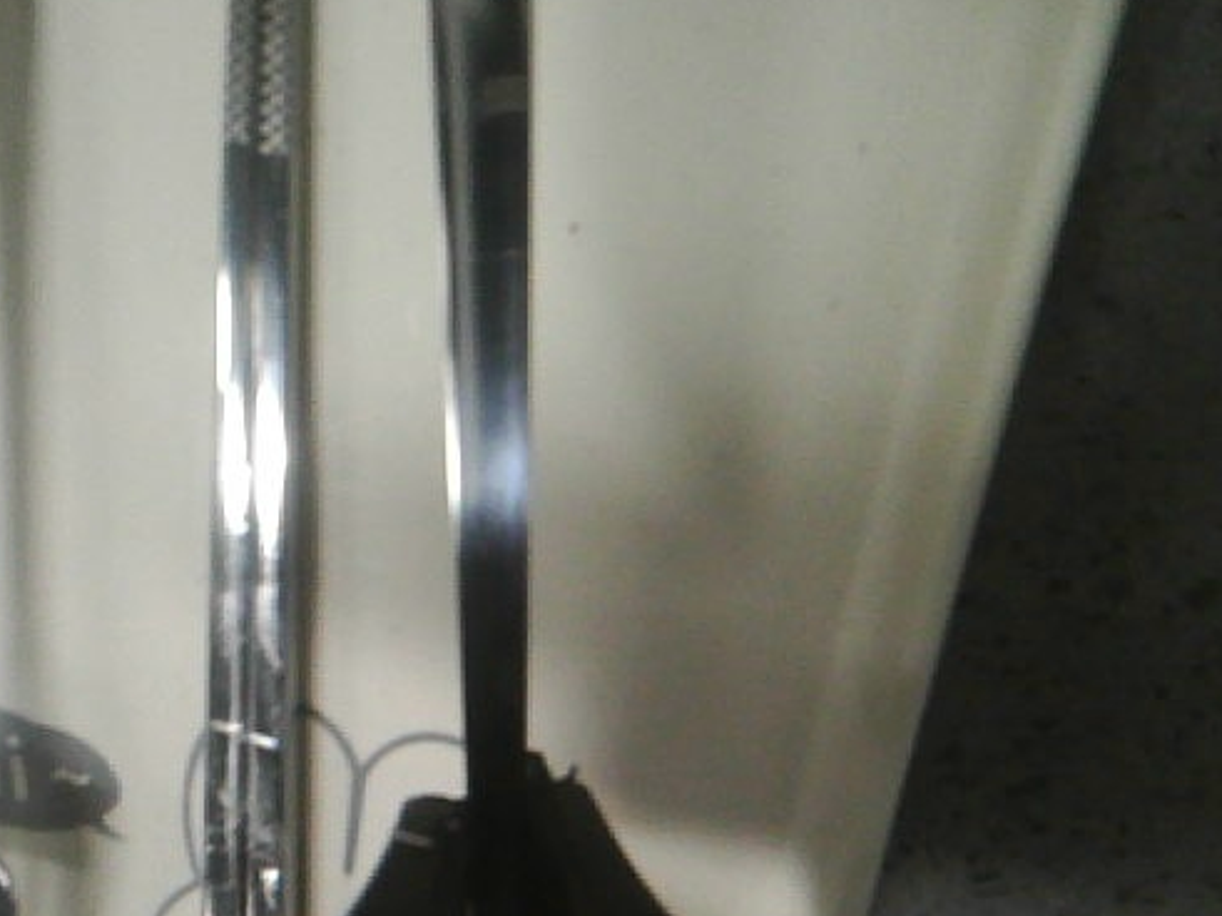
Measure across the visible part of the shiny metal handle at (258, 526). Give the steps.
Real size ≈ 1.2 cm
Opposite edges: (214, 525), (303, 527)
Apparent size = √((303 − 214)² + (527 − 525)²) = 89 px
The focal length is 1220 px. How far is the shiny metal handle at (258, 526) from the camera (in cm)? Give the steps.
Distance from the camera = focal length × real size / apparent size = 1220 × 1.2 / 89 = 16.4 cm
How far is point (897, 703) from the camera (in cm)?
13.9
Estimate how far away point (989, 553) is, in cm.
13.3
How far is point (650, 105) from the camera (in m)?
0.129
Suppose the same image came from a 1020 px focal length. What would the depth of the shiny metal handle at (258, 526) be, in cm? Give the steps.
Distance from the camera = focal length × real size / apparent size = 1020 × 1.2 / 89 = 13.8 cm
